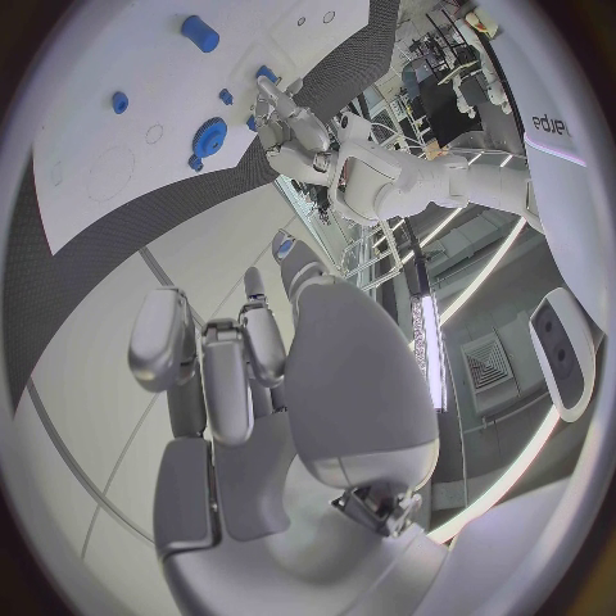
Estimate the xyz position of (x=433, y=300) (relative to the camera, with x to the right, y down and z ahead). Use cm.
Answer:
(51.7, -2.2, 57.0)

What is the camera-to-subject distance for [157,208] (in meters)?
0.23

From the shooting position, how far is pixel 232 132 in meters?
0.24

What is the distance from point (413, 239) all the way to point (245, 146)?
72.0 centimetres

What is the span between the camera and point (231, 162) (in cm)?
33.3

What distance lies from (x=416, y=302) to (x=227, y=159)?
29.42 inches

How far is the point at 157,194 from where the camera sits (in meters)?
0.21

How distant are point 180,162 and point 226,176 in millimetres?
196

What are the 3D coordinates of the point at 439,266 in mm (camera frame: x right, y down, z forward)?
(3023, -736, 3072)

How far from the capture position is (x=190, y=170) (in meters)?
0.24

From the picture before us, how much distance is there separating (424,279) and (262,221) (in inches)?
44.63

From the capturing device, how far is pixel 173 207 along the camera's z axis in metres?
0.28

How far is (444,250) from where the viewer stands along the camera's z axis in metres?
2.97

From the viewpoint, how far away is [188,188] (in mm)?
278

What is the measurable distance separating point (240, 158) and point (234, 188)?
142 millimetres

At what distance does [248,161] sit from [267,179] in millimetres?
293

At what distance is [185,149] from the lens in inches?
7.28

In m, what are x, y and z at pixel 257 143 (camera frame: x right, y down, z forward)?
(-0.110, -0.325, 0.344)
